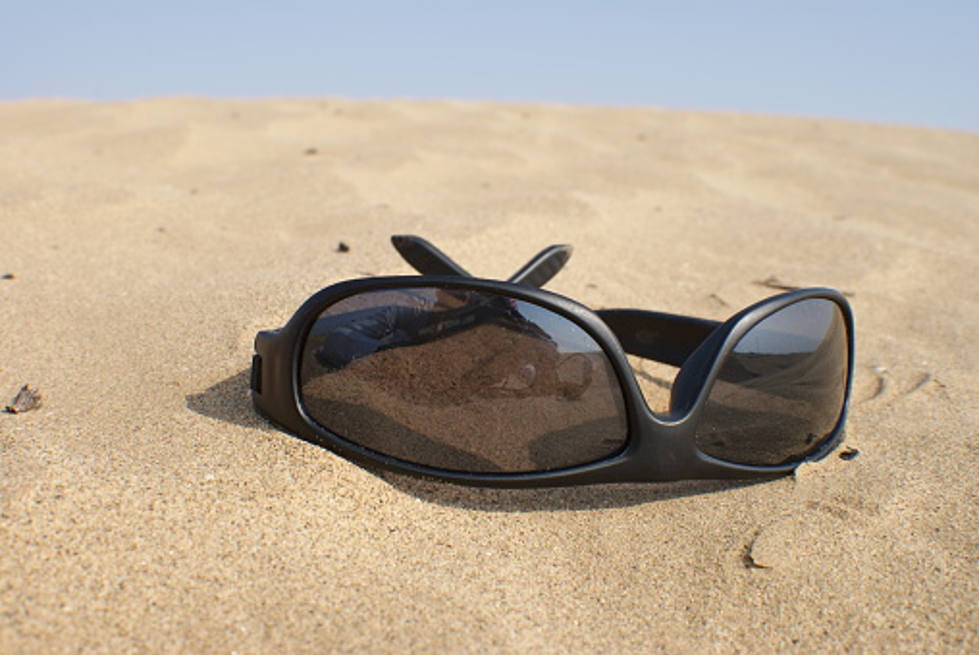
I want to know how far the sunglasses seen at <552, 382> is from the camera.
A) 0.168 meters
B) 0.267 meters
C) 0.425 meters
B
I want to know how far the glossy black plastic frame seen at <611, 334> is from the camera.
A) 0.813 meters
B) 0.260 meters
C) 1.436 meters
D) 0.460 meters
B
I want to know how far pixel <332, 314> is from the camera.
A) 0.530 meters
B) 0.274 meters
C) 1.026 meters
B
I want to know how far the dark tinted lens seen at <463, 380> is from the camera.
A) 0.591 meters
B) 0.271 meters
B
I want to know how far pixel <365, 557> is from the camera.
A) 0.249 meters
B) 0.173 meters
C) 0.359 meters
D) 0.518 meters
A
